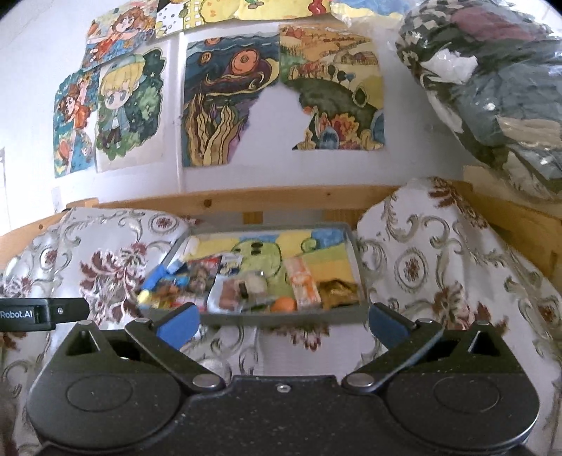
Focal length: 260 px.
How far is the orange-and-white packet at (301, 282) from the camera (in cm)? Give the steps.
Actual size ≈ 3.4 cm
Opposite edges: (291, 285), (313, 279)
Size in the image = √((313 − 291)² + (285 − 279)²) = 23 px
Distance = focal length × actual size ÷ size in the image = 260 × 3.4 ÷ 23 = 38.4 cm
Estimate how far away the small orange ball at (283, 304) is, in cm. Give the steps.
Actual size ≈ 3.2 cm
Opposite edges: (273, 304), (296, 304)
Size in the image = 296 − 273 = 23 px
Distance = focal length × actual size ÷ size in the image = 260 × 3.2 ÷ 23 = 36.2 cm
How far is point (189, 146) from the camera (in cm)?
63.0
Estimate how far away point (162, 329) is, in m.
0.090
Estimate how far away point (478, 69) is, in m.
0.274
